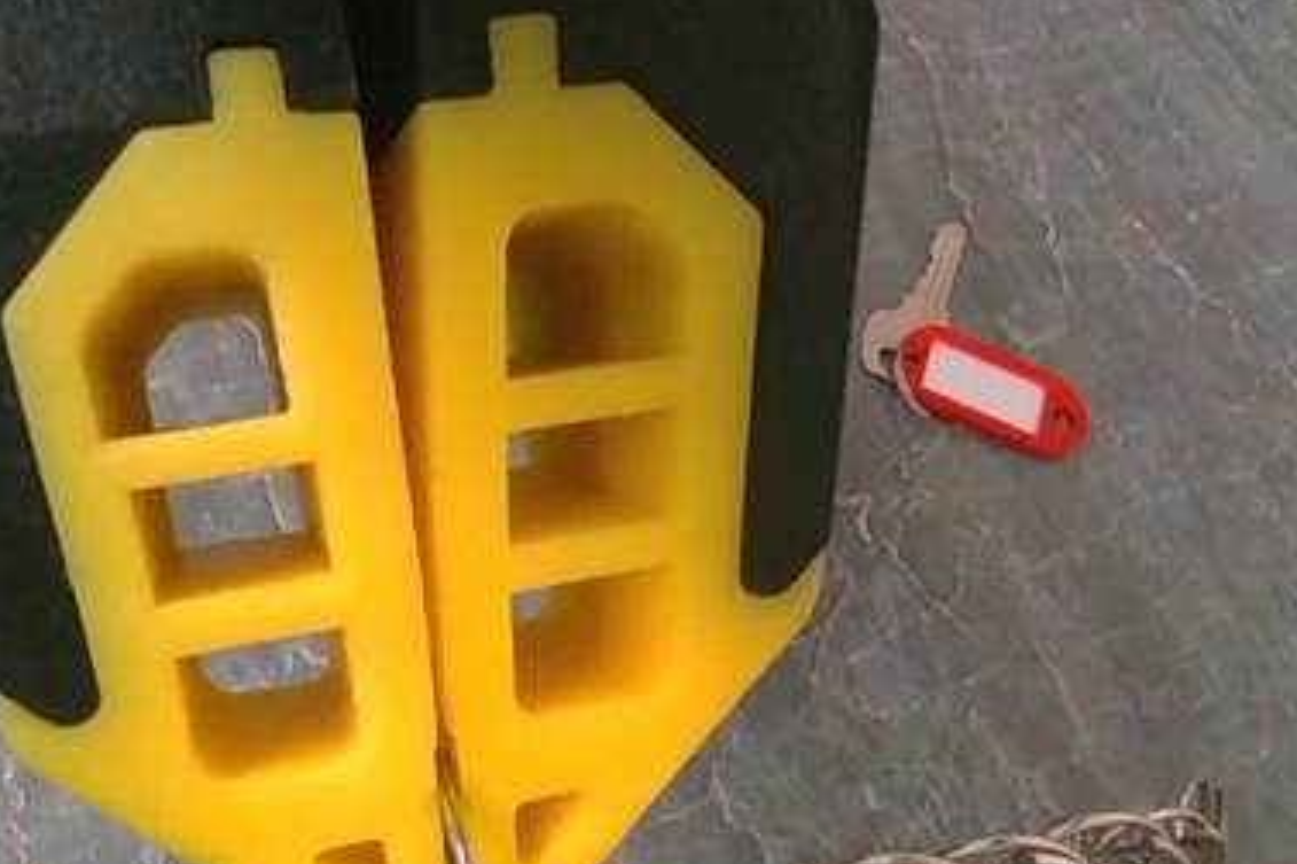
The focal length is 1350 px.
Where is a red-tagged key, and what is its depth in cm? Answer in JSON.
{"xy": [971, 383], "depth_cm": 31.6}
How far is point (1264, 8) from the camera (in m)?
0.389
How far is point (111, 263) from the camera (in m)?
0.069
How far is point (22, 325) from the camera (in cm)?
6.9
